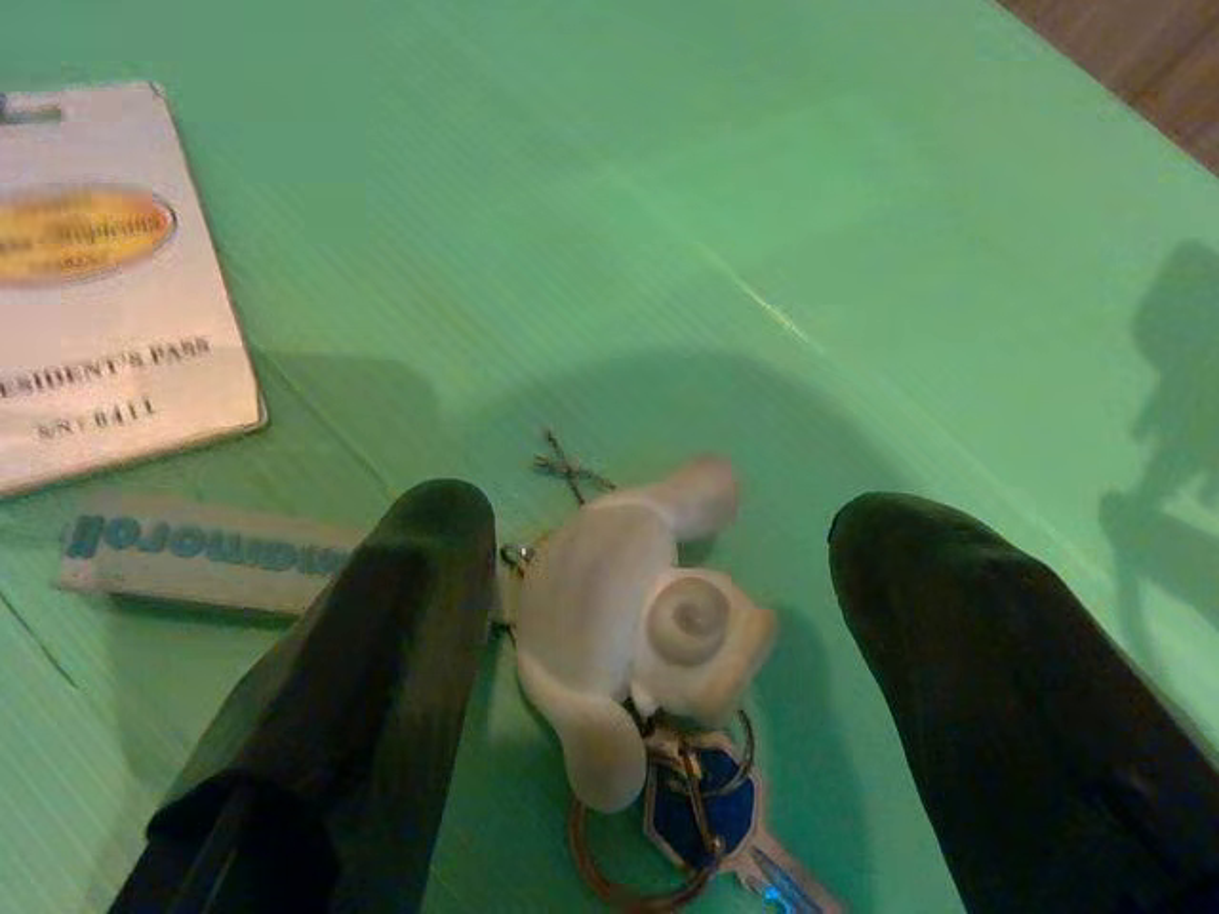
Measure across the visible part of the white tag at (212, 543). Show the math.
Actual size ≈ 1.4 cm
Edge pixels: (206, 602), (216, 507)
Size in pixels = sqrt((216 - 206)^2 + (602 - 507)^2) = 96 px
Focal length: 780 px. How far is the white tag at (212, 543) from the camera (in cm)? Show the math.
Distance from the camera = focal length * actual size / size in pixels = 780 * 1.4 / 96 = 11.4 cm
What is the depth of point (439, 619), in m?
0.08
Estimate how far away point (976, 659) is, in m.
0.07
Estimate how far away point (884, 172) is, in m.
0.19
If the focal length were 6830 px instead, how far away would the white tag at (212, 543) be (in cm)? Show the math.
Distance from the camera = focal length * actual size / size in pixels = 6830 * 1.4 / 96 = 99.6 cm
